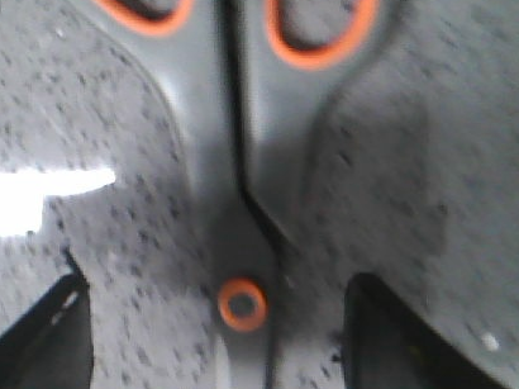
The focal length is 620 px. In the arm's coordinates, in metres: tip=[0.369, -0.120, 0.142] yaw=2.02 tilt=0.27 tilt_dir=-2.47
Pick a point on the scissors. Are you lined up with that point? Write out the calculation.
Scissors: at (244, 109)
Where the gripper would land: (231, 279)
Gap right in the picture ≈ 0.004 m
Gap up in the picture ≈ 0.039 m
Picture right, in the arm's axes = (cos(yaw), sin(yaw)) = (cos(2.02), sin(2.02)) = (-0.434, 0.901)
Picture up, in the arm's axes = (-sin(yaw), cos(yaw)) = (-0.901, -0.434)
Move = gap right · picture right + gap up · picture up = 0.004 · (-0.434, 0.901) + 0.039 · (-0.901, -0.434) = (-0.037, -0.013) m
Target = tip + move = (0.369, -0.120) + (-0.037, -0.013) = (0.332, -0.133) m
Distance to move = √((-0.037)² + (-0.013)²) = 0.039 m
Lined up (within 0.02 m)? 0.039 ≥ 0.02, so no
